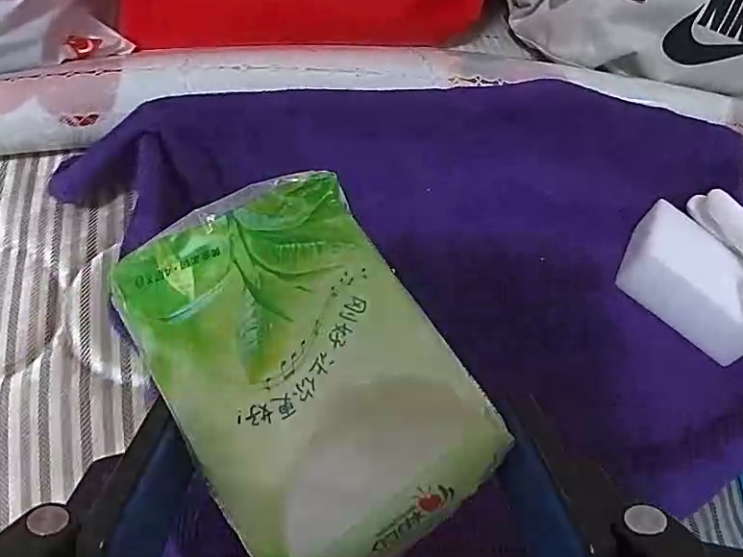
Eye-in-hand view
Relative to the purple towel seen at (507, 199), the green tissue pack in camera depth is closer.
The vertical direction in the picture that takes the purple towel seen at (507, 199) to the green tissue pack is down.
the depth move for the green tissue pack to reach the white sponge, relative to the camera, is farther
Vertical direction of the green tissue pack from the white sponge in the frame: down
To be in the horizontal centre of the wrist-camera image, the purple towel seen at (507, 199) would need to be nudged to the left.
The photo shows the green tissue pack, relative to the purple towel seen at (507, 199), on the left.
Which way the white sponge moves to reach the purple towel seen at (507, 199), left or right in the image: left.
